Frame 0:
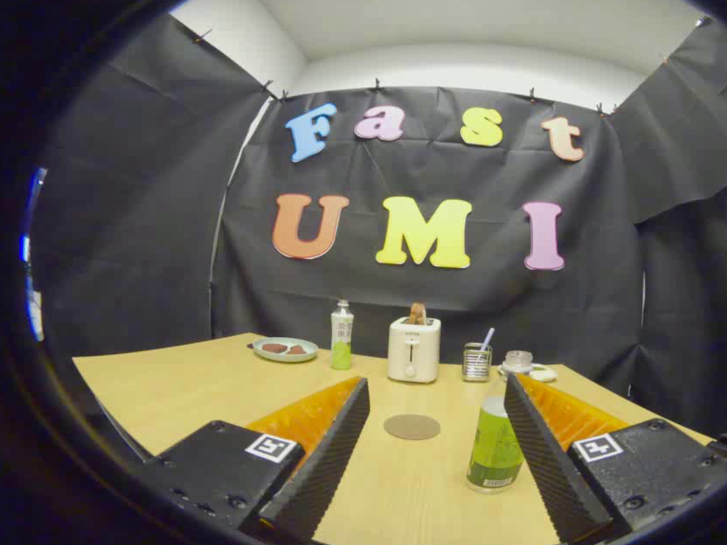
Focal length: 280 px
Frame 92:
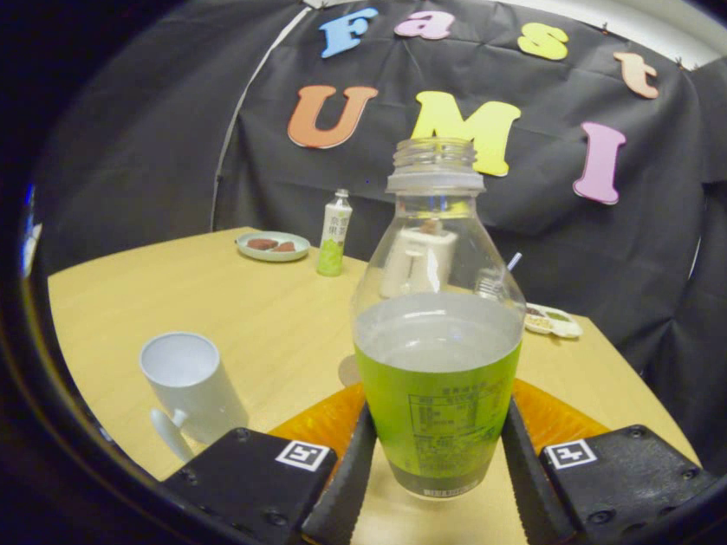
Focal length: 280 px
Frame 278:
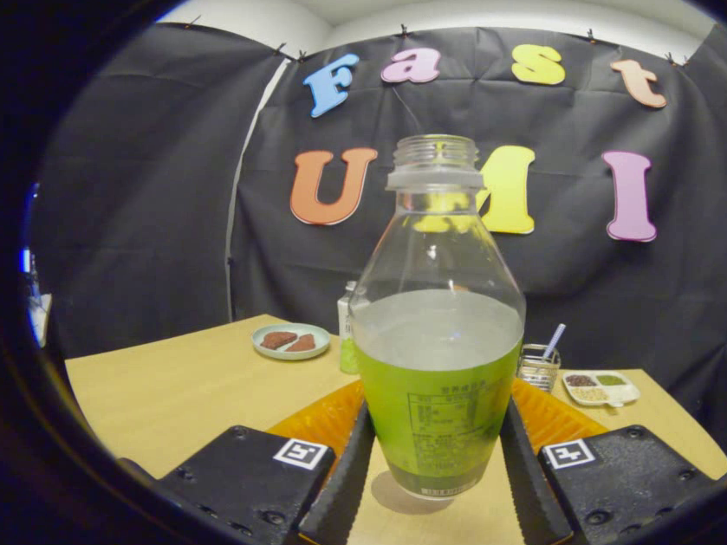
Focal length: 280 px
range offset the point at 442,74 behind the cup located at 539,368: 0.31 m
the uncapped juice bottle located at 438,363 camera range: 0.08 m
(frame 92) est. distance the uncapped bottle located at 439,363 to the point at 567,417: 0.06 m
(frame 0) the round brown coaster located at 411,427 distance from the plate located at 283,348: 0.51 m
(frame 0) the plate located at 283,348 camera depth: 0.79 m
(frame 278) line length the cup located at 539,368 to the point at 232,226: 1.14 m
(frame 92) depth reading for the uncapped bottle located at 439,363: 0.08 m
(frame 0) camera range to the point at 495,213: 0.91 m
